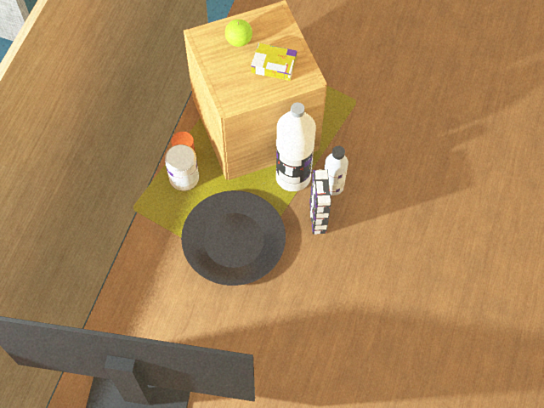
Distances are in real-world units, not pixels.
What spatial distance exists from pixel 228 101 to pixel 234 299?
0.463 metres

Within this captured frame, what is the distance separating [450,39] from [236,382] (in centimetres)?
117.8

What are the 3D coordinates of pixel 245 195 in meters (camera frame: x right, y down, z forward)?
(-0.066, -0.022, 2.097)

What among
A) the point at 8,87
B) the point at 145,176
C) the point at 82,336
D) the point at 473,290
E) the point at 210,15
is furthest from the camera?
the point at 210,15

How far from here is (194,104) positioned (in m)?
2.240

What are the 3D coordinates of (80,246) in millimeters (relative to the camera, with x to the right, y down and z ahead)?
(-586, 129, 2606)

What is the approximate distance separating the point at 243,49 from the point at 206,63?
0.306 feet

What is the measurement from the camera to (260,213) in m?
2.084

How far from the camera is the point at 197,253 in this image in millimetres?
2035

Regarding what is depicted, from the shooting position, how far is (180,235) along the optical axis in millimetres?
2068

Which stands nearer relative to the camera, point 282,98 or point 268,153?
point 282,98

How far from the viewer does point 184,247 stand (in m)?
2.031

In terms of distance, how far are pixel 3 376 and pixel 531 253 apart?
1.429m

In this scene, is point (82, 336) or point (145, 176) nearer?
point (82, 336)

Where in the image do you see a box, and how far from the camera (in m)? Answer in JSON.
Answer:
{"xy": [274, 61], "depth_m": 1.918}

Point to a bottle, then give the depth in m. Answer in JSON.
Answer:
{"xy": [337, 169], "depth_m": 2.010}

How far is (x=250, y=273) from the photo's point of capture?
2.012 metres

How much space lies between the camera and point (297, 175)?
2.052 m

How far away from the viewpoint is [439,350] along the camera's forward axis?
76.60 inches
